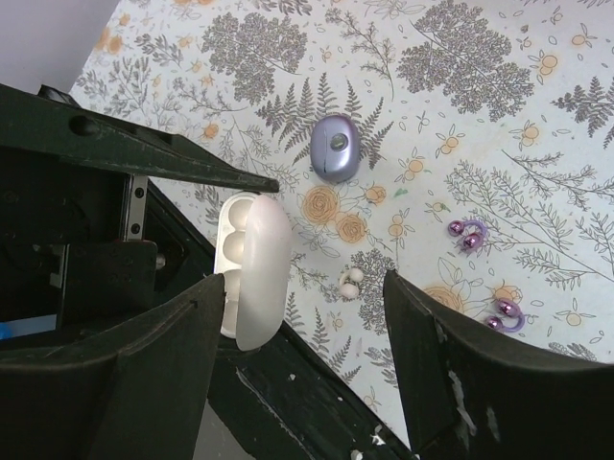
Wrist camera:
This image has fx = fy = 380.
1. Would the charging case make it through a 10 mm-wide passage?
no
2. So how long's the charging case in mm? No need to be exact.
69 mm
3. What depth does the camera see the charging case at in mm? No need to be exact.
151 mm
